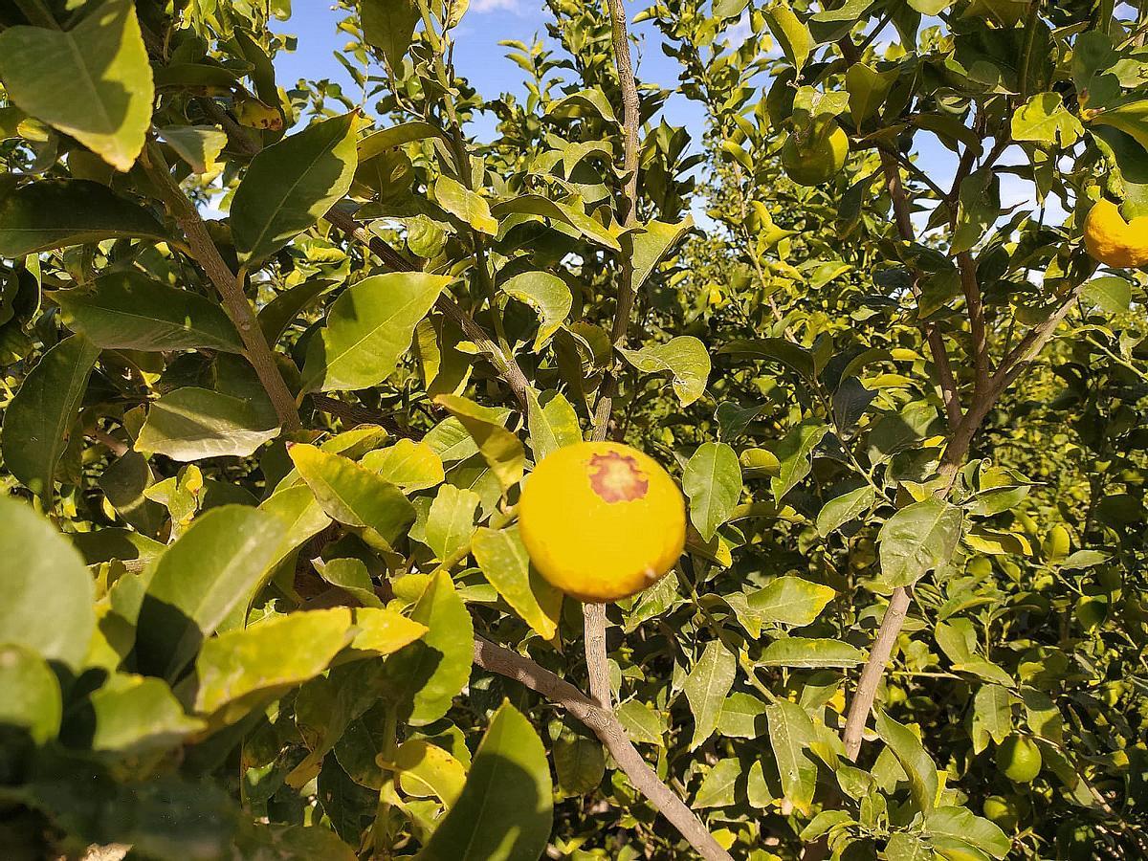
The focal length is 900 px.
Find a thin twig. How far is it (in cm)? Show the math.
Position in the image: (223, 286)
Edge pixels: (149, 143), (298, 426)
Span in pixels = sqrt((298 - 149)^2 + (426 - 143)^2) = 320 px
Real span ≈ 14.0 cm
Depth = focal length * real span / span in pixels = 900 * 14.0 / 320 = 39.4 cm
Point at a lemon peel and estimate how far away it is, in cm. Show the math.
Position in the image: (602, 520)
Edge pixels: (522, 495), (683, 546)
Span in pixels = sqrt((683 - 522)^2 + (546 - 495)^2) = 169 px
Real span ≈ 6.7 cm
Depth = focal length * real span / span in pixels = 900 * 6.7 / 169 = 35.7 cm
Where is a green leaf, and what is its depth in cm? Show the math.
Position in the image: (147, 316)
Edge pixels: (53, 298), (236, 332)
Span in pixels = sqrt((236 - 53)^2 + (332 - 298)^2) = 186 px
Real span ≈ 8.7 cm
Depth = focal length * real span / span in pixels = 900 * 8.7 / 186 = 42.1 cm
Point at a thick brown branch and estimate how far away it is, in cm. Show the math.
Position in the image: (947, 471)
Edge pixels: (848, 753), (1081, 281)
Span in pixels = sqrt((1081 - 848)^2 + (753 - 281)^2) = 526 px
Real span ≈ 38.9 cm
Depth = focal length * real span / span in pixels = 900 * 38.9 / 526 = 66.6 cm
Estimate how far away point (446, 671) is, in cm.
38.4
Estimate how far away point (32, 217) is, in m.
0.381
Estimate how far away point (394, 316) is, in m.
0.442
